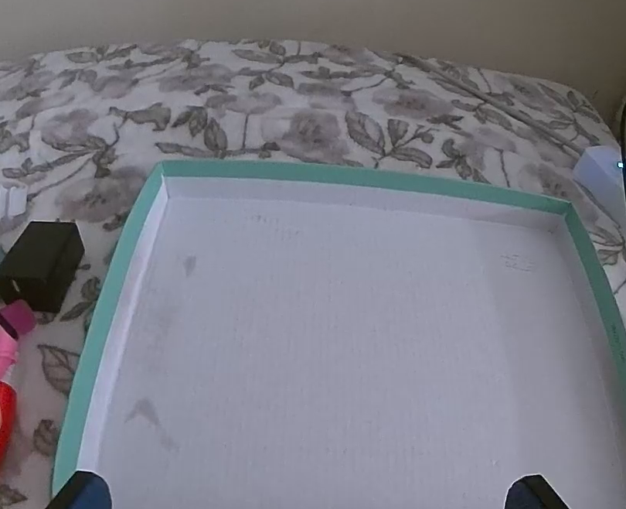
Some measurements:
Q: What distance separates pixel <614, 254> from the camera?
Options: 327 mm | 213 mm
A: 327 mm
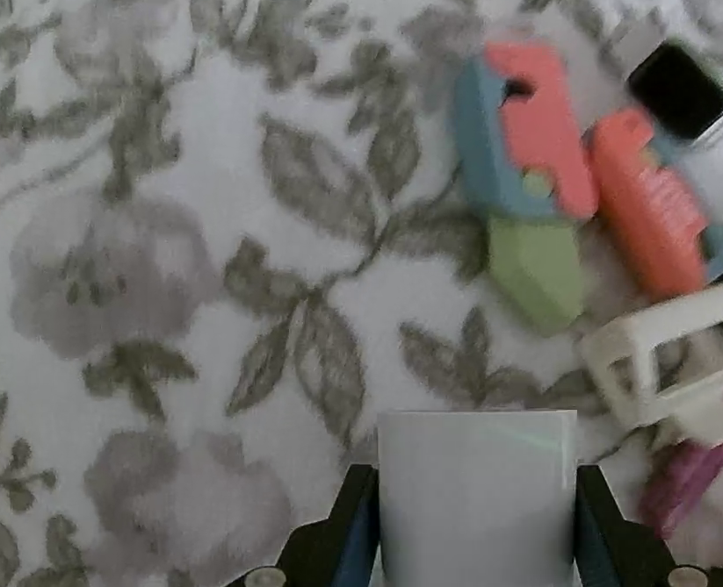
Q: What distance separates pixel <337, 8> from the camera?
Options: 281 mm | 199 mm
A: 199 mm
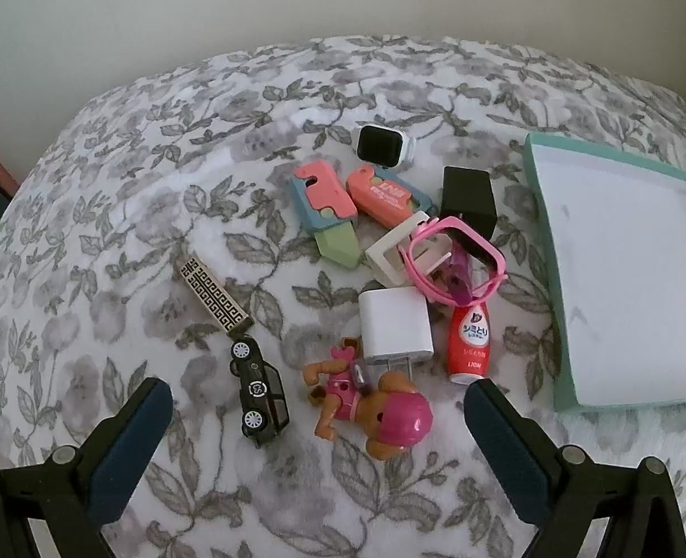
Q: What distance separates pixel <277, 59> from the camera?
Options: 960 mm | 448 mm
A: 448 mm
